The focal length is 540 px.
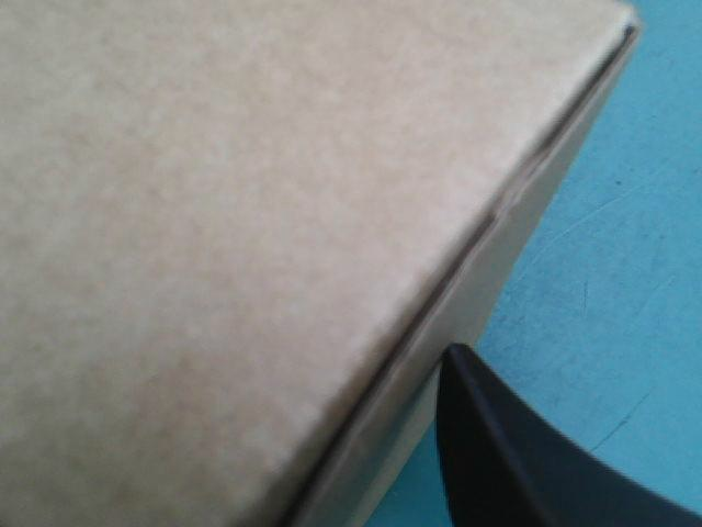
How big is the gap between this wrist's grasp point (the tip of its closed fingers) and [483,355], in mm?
134

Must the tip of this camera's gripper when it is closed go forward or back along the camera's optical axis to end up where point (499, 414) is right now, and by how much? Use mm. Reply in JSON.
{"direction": "back", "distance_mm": 34}

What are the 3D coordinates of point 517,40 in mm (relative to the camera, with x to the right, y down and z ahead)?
(24, -28, 77)

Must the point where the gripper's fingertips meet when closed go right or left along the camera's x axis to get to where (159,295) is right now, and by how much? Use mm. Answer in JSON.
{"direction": "left", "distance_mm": 24}

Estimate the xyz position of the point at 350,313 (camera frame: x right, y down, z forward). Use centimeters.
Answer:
(0.0, 0.9, 6.1)

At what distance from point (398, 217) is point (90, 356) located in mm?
39

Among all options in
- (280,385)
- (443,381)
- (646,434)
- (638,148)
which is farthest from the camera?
(638,148)

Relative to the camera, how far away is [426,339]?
0.078m

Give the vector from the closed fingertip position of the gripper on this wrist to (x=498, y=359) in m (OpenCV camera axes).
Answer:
(0.064, 0.021, 0.118)

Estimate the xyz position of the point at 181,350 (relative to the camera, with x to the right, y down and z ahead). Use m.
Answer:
(-0.019, 0.013, 0.061)

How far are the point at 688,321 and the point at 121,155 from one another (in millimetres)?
244

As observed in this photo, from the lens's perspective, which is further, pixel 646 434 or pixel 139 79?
pixel 646 434

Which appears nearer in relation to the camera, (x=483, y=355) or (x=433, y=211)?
(x=433, y=211)

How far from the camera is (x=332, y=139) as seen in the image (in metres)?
0.071

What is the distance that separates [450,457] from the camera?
10.6cm

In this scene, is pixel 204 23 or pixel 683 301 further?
pixel 683 301

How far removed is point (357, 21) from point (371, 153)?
0.90 inches

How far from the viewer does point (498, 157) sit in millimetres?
69

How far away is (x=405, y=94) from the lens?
73 mm

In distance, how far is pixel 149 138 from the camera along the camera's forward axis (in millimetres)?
72

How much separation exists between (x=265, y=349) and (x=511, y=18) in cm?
5.8

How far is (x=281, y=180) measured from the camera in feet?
0.225

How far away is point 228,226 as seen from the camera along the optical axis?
0.067 meters

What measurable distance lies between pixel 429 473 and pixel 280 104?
0.647ft

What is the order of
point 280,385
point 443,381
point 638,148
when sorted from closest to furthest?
point 280,385 → point 443,381 → point 638,148

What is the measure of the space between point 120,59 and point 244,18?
0.061 feet

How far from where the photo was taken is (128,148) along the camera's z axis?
0.071m
